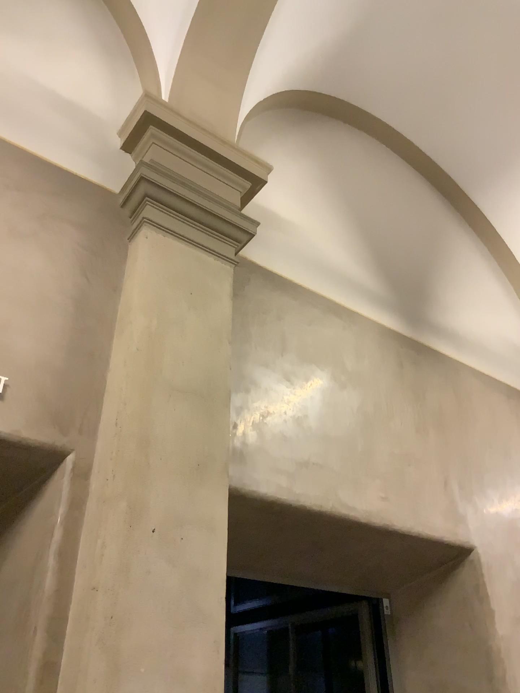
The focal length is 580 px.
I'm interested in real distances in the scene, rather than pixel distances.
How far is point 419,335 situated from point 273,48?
7.59 feet

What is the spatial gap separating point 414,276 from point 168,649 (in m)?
3.60

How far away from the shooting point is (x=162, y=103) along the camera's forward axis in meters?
3.40

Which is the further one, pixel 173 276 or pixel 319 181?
pixel 319 181

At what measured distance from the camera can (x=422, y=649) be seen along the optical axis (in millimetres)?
3451

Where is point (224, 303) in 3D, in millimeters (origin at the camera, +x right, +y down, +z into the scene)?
(-177, -188, 2994)

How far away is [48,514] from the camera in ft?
7.12

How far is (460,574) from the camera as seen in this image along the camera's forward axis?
353 centimetres

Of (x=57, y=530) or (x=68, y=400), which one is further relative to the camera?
(x=68, y=400)

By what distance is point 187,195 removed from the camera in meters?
3.08

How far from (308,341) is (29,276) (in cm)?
168

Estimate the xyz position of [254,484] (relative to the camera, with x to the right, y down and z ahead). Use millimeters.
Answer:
(-21, 695, 2766)

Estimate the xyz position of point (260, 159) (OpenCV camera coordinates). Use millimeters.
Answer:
(8, -1231, 3955)

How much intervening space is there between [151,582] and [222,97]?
9.73 feet

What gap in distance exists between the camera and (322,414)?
10.8 ft

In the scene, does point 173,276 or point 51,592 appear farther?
point 173,276

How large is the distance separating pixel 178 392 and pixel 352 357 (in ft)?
5.10

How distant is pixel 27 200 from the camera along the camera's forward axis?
8.95ft

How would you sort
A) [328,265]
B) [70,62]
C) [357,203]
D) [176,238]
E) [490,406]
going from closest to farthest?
[176,238] < [70,62] < [328,265] < [490,406] < [357,203]

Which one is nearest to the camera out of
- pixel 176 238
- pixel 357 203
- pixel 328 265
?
pixel 176 238

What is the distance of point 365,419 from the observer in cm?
353

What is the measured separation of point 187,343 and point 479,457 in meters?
2.47

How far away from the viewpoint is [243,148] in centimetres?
424
